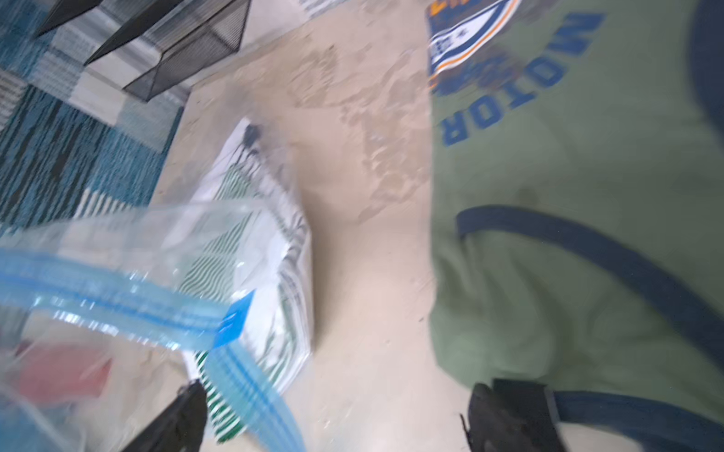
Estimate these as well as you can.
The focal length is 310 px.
Question: how much behind point 494,112 is point 317,194
Reply in plain English.
Answer: Just about 11.5 centimeters.

Question: Tell me the distance from the camera to point 560,288. Reply in plain English.
Answer: Depth: 19.6 centimeters.

Question: Distance between point 465,147 and point 317,194 please
Reply in plain English.
Answer: Estimated: 17.9 centimeters.

Question: please estimate depth for point 236,185
Reply in plain English.
Answer: Its depth is about 45.2 centimeters.

Question: Tell me how far into the scene point 575,56 sits, measured from the camera. Reply in plain English.
Answer: Roughly 23.5 centimeters.

